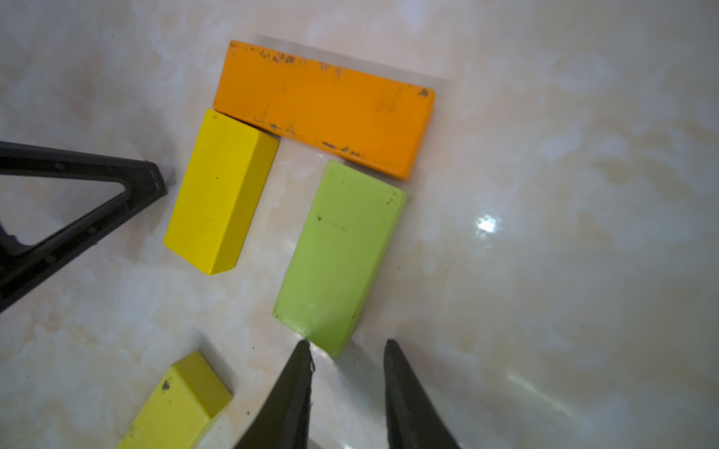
How long is the long yellow block at (228,169) (cm)?
=> 5.9 centimeters
Check whether the width of the lime green block at (355,211) is under 2 centimeters. True or false?
=> False
Could a parallel gripper set to 2 centimeters close around the long yellow block at (228,169)? True or false?
=> False
What is the longest dimension of the lime green block at (355,211) (cm)?
=> 5.9 centimeters
I'd like the distance from the camera to the long orange block at (358,114). Report lengths in cm.
=> 8.9 centimeters
